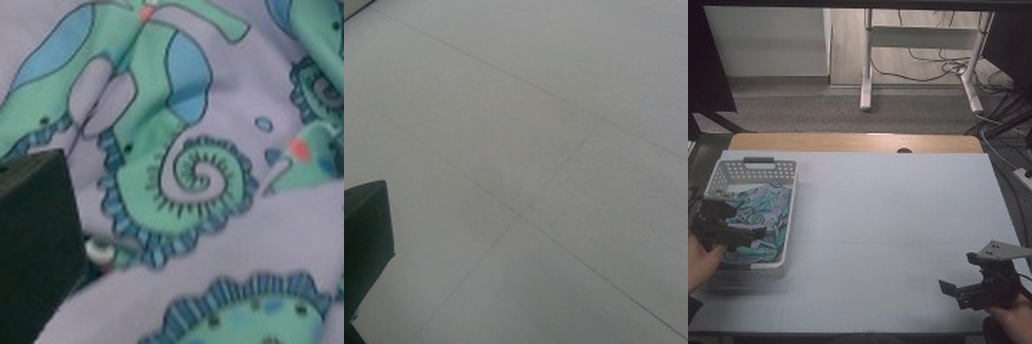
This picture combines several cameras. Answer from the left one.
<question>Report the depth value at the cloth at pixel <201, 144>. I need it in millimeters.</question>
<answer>Approx. 158 mm.</answer>
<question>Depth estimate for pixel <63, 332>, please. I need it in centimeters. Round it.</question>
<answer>Approx. 13 cm.</answer>
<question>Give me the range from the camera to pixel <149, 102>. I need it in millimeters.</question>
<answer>Approx. 168 mm.</answer>
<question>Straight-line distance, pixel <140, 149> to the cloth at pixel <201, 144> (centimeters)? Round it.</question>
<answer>Approx. 2 cm.</answer>
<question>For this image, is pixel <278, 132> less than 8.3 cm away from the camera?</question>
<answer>No.</answer>
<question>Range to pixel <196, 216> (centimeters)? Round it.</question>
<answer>Approx. 14 cm.</answer>
